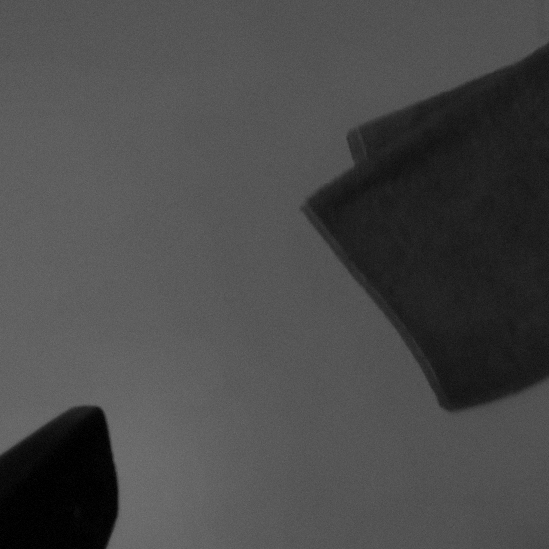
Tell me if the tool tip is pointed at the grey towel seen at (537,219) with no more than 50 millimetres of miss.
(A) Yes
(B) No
(B)

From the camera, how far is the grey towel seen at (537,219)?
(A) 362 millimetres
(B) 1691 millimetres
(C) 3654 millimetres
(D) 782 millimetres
(A)

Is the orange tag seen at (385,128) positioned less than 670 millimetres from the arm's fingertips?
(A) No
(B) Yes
(B)

